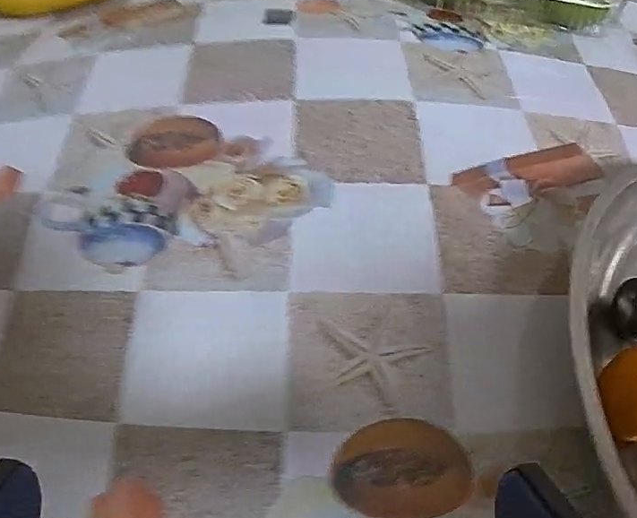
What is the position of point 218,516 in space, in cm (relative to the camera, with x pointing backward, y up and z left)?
(-18.1, -9.3, 3.5)

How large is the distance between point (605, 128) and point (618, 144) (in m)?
0.014

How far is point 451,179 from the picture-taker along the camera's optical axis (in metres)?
0.272

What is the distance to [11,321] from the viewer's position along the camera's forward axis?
226 mm

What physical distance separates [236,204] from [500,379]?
0.475 feet

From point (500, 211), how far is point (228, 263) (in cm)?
13.3

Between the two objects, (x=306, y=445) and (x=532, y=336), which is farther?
(x=532, y=336)

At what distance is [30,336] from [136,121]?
14.0cm

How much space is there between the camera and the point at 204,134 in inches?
11.43

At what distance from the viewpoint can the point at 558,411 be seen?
205mm

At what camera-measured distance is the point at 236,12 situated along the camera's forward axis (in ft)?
1.183

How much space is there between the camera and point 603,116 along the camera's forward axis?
30.6 centimetres

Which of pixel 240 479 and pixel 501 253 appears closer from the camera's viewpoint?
pixel 240 479

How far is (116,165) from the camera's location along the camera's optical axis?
27.9 cm

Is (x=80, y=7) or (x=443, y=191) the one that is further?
(x=80, y=7)

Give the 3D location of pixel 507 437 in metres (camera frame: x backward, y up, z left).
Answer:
(-0.200, -0.068, -0.076)

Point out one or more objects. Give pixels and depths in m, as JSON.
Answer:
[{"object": "desk", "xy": [217, 317], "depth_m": 0.229}]

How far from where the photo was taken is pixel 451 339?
0.224 metres
